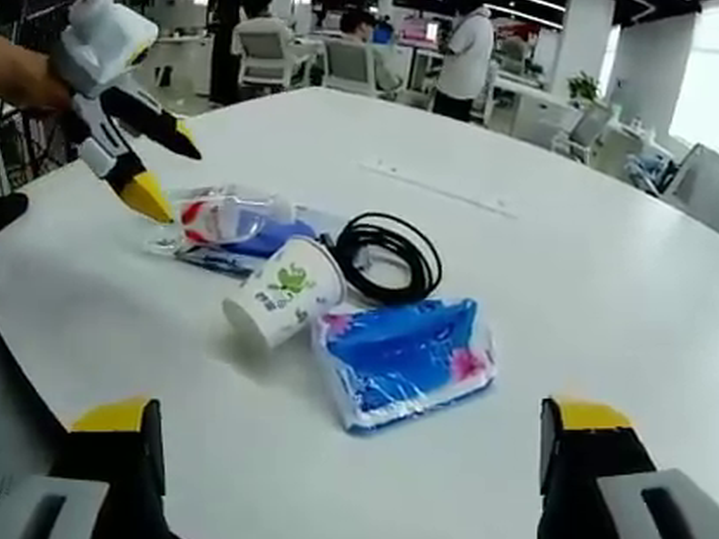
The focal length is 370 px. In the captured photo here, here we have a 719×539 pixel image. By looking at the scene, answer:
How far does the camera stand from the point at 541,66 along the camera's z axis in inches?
185.28

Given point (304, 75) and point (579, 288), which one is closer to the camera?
point (579, 288)

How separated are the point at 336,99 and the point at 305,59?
2230 millimetres

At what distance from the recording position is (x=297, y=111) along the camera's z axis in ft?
2.891

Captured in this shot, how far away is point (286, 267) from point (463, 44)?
2.713m

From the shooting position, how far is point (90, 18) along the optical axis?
0.518 feet

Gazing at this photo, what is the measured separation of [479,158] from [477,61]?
2.085 metres

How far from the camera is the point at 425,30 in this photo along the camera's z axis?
287.0cm

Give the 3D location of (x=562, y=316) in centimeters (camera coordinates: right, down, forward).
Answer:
(23.1, 5.6, 37.1)

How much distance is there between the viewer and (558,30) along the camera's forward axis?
14.213 feet

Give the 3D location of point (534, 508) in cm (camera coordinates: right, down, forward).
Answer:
(12.3, 17.0, 19.5)

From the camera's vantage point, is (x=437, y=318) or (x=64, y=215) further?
(x=64, y=215)

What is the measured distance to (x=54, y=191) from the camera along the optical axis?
0.422 metres

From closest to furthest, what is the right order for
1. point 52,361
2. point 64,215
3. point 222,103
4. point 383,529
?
point 383,529, point 52,361, point 64,215, point 222,103

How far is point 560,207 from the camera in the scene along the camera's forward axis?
2.093 ft

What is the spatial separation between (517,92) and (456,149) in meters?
2.558

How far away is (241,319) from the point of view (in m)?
0.260

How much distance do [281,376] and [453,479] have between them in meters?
0.147

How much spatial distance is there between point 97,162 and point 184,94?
4.682 m

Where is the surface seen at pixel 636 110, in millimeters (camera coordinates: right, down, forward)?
(3871, -2110, 3615)

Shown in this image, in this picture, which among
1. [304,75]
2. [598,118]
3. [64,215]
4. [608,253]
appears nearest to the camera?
[64,215]

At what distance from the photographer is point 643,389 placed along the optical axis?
0.287 metres

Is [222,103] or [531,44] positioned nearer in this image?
[222,103]
